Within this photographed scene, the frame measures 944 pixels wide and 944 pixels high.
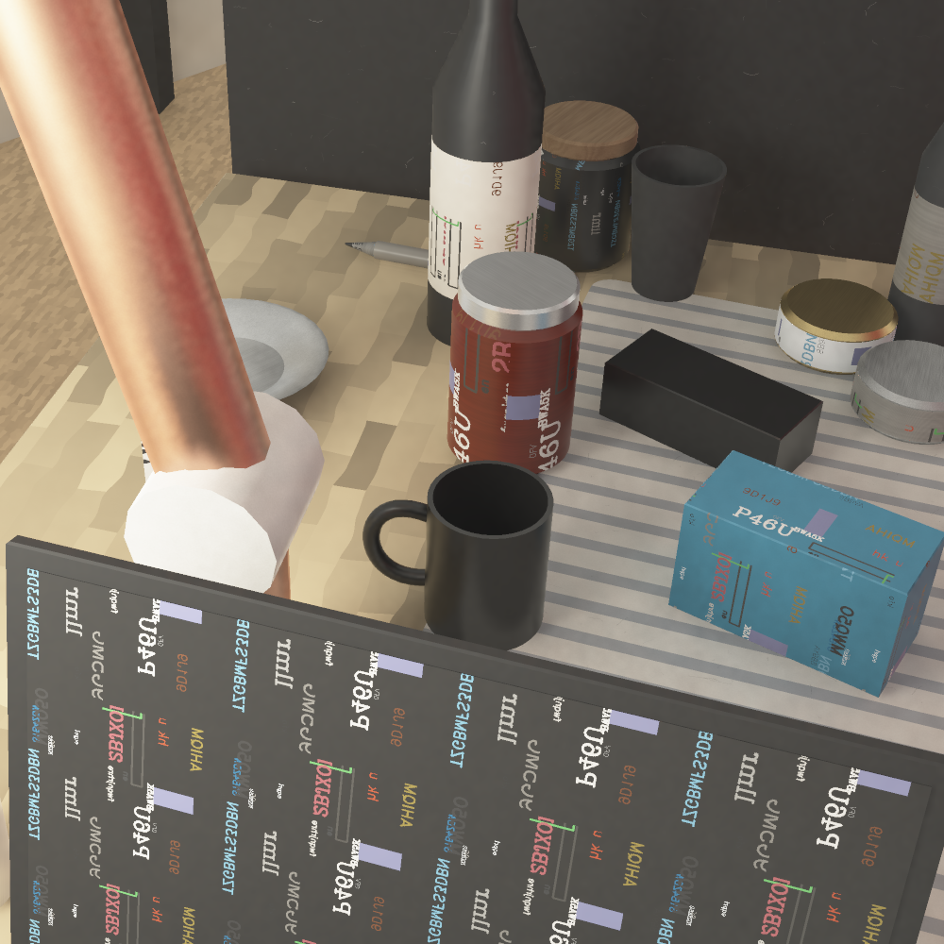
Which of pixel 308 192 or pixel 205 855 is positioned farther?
pixel 308 192

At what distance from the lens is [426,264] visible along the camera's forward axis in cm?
120.1

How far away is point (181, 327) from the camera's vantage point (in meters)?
0.64

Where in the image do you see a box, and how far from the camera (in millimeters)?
(804, 570), 831 millimeters

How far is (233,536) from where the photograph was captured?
67.8 centimetres

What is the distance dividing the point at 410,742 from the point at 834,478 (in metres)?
0.52

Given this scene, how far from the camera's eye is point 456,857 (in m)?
0.58

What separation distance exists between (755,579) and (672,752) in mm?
329

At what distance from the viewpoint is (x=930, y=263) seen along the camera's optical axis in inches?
43.18

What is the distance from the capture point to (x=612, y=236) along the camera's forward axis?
3.922 ft

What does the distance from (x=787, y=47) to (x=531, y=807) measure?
818 millimetres

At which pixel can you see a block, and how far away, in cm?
(707, 404), 99.1 cm

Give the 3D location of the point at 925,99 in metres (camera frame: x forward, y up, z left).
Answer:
(1.205, 0.292, -0.356)

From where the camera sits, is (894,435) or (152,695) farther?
(894,435)

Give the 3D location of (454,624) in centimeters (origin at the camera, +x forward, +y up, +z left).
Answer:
(85.6, -8.5, 1.0)

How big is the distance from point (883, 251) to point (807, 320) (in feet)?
0.76

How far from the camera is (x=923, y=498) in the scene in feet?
3.26

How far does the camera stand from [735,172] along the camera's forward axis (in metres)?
1.27

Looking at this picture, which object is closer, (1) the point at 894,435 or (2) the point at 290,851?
(2) the point at 290,851
